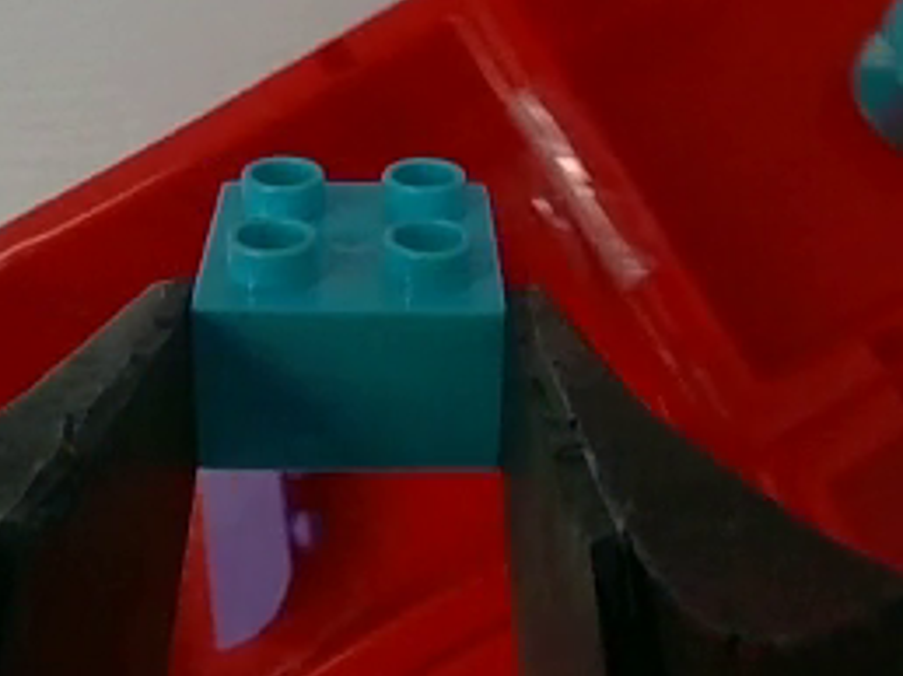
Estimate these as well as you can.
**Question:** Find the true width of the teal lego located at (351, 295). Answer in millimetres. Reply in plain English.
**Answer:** The true width of the teal lego located at (351, 295) is 31 millimeters.

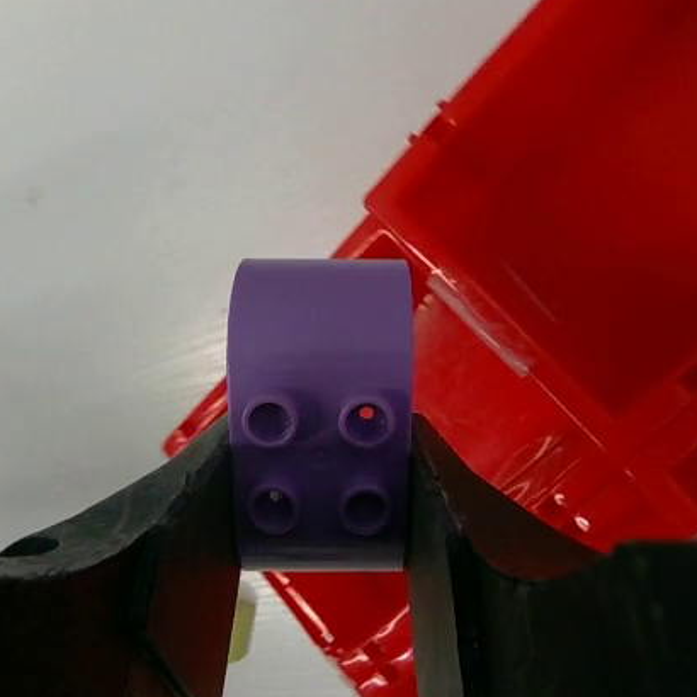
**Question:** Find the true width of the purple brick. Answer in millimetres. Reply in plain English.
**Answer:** The true width of the purple brick is 31 millimeters.

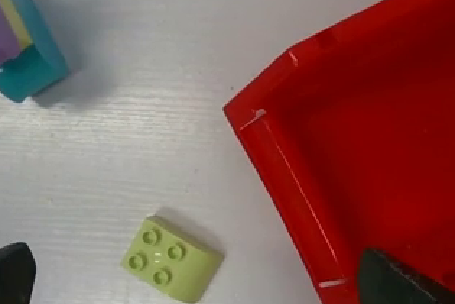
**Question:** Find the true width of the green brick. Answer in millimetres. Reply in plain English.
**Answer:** The true width of the green brick is 47 millimeters.

